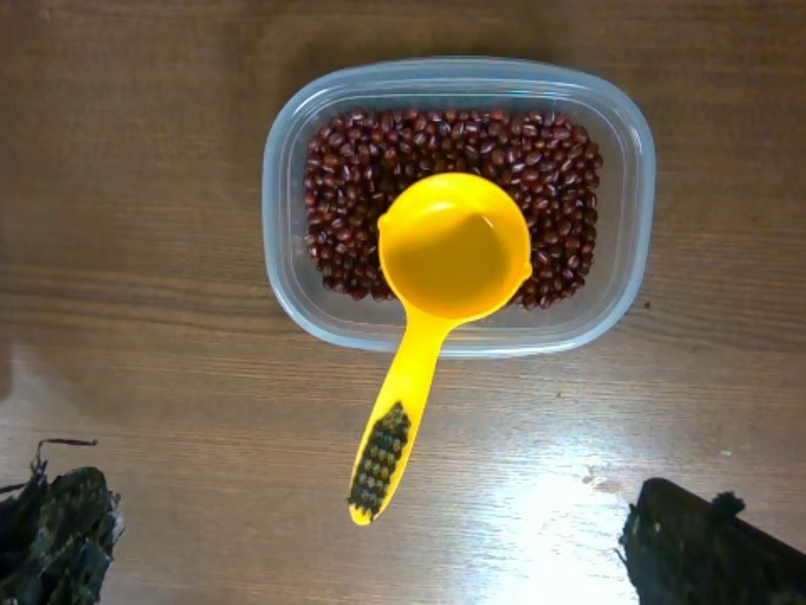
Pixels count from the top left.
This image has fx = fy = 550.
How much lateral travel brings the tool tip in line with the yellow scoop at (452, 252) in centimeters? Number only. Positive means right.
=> 3.2
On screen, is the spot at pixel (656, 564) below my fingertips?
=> yes
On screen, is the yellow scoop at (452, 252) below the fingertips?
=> no
